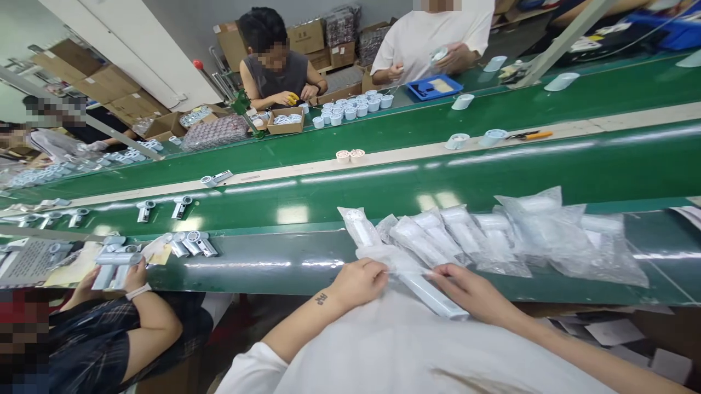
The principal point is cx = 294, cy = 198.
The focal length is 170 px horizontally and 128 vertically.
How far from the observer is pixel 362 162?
0.733m

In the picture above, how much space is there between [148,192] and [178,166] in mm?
309

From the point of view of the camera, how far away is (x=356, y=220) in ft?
1.844

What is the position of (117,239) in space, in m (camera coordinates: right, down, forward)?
(-0.891, 0.276, 0.868)

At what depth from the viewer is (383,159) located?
71.9 cm

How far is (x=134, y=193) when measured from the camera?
110.0 cm

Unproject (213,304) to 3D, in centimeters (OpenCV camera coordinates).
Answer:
(-36.4, 64.0, 78.1)

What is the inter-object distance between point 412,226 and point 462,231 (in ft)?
0.407

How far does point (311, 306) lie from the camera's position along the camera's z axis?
0.307 m

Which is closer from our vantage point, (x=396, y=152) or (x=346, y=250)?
(x=346, y=250)

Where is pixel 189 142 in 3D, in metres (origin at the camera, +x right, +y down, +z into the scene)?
(-0.680, -0.482, 1.119)

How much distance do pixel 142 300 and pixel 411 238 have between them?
35.81 inches

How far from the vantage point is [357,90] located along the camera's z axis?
1605mm

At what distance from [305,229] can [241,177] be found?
1.602 ft

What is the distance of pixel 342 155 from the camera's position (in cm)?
72.8

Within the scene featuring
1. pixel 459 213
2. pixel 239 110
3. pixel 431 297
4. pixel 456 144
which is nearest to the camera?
pixel 431 297

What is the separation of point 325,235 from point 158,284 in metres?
0.755

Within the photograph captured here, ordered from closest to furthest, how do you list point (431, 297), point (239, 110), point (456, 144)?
point (431, 297) < point (456, 144) < point (239, 110)

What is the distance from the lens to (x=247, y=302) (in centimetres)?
119.5

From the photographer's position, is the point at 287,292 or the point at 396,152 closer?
the point at 287,292

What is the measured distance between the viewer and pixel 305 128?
963 mm

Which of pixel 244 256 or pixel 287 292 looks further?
pixel 244 256

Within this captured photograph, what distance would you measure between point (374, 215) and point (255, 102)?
3.936 ft
